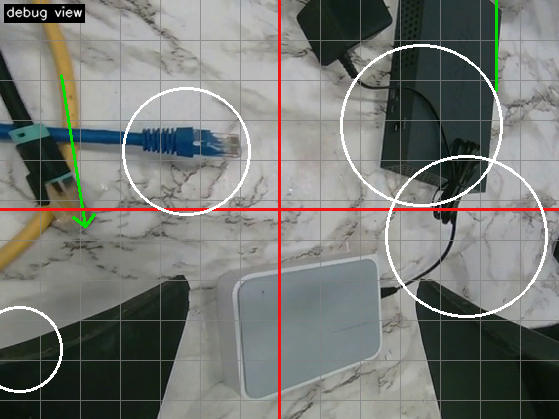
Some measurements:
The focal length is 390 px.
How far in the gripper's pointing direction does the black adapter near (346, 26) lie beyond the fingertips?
16 centimetres forward.
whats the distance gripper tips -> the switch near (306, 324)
Around 8 centimetres to the switch near (306, 324).
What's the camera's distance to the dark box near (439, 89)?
28 centimetres or so.
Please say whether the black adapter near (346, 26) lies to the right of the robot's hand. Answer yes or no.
Yes.
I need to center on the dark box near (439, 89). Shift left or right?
I'm going with right.
